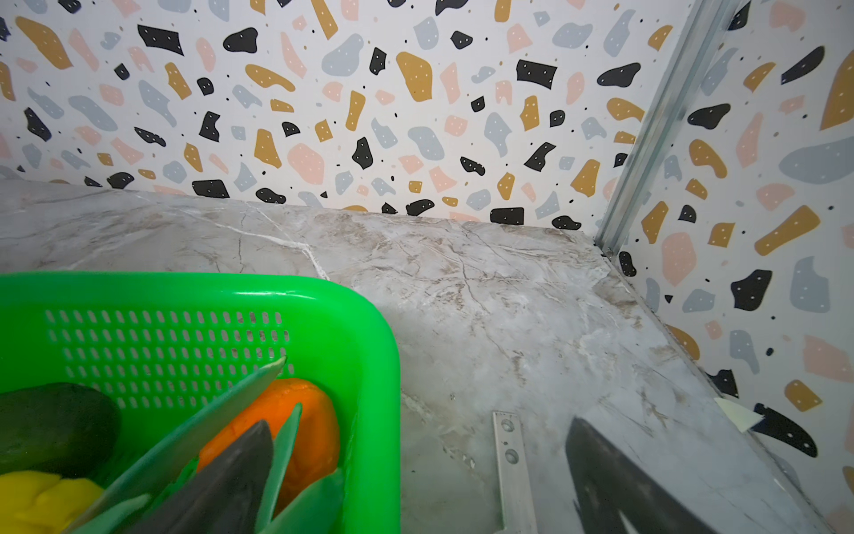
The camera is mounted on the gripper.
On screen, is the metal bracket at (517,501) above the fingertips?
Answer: No.
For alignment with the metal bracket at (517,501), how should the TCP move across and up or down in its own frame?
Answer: Move 57 millimetres to the right and 109 millimetres down.
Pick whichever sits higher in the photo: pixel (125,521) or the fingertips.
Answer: The fingertips are higher in the photo.
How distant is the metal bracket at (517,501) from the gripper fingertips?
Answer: The metal bracket at (517,501) is 129 millimetres away.
